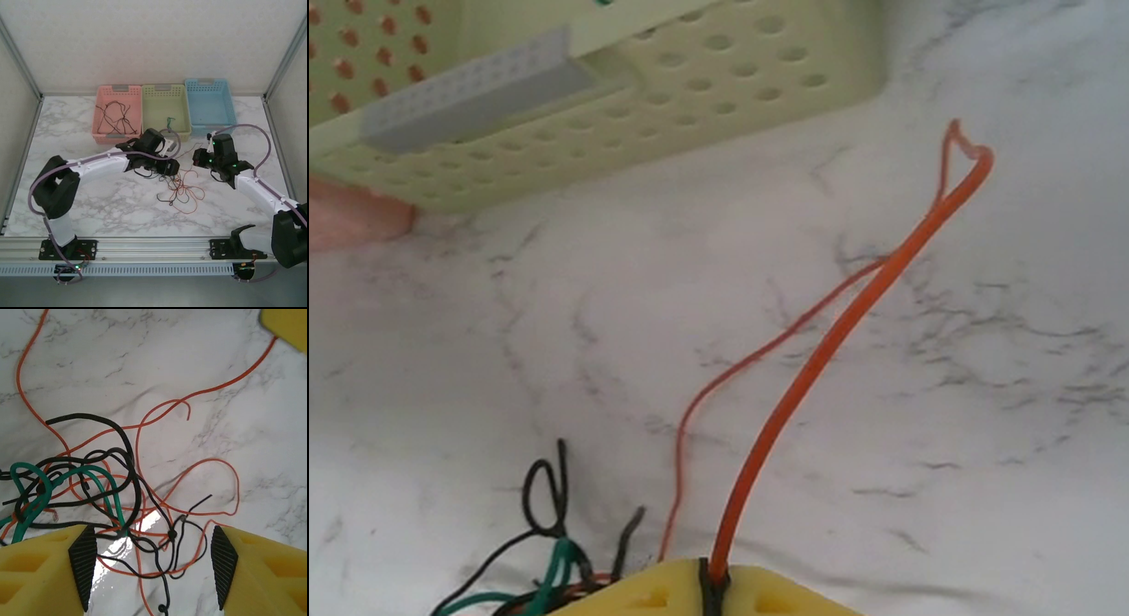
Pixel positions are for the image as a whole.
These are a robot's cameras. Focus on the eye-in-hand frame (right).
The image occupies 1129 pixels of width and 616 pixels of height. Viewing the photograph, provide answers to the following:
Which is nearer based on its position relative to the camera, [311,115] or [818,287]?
[818,287]

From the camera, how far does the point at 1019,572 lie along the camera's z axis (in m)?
0.177

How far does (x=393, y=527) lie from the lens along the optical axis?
287 millimetres

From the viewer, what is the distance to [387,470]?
29.7 centimetres

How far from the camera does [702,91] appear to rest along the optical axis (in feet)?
0.699

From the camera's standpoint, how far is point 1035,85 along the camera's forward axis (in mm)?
204

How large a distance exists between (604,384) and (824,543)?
94 millimetres

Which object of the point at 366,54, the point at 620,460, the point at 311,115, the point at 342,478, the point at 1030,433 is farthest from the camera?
the point at 342,478

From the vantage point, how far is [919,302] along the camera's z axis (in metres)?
0.205

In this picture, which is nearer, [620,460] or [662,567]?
[662,567]

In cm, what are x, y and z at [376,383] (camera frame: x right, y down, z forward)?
(-15.0, 3.3, 31.3)

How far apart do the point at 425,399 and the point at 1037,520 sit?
232mm

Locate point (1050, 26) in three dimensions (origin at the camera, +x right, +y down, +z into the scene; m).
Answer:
(0.093, -0.079, 0.206)

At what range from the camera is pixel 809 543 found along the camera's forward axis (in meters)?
0.204

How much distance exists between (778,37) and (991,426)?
0.114 meters

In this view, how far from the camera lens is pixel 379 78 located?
11.52 inches

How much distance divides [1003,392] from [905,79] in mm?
100
